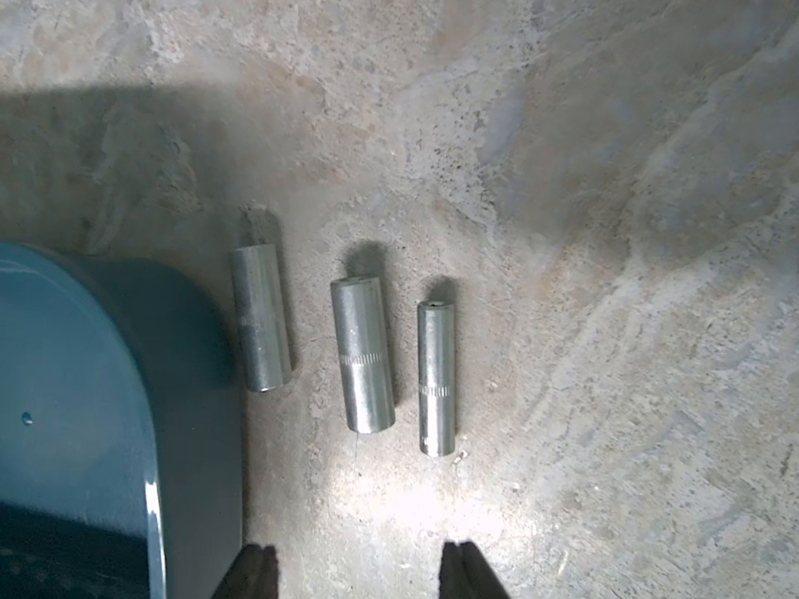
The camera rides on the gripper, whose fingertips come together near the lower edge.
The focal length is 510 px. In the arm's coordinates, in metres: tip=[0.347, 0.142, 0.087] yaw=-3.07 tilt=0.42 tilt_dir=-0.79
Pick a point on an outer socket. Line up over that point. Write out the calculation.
Outer socket: at (365, 363)
Going straight down, the gripper lands at: (413, 410)
Offset right in the image ≈ -0.015 m
Offset up in the image ≈ 0.016 m
Image right, in the arm's axes = (cos(yaw), sin(yaw)) = (cos(-3.07), sin(-3.07)) = (-0.997, -0.072)
Image up, in the arm's axes = (-sin(yaw), cos(yaw)) = (0.072, -0.997)
Move = offset right × image right + offset up × image up = -0.015 × (-0.997, -0.072) + 0.016 × (0.072, -0.997) = (0.016, -0.015) m
Target = tip + move = (0.347, 0.142) + (0.016, -0.015) = (0.363, 0.127) m
Distance to move = √(0.016² + (-0.015)²) = 0.022 m
Lined up before moving (within 0.02 m)? 0.022 ≥ 0.02, so no
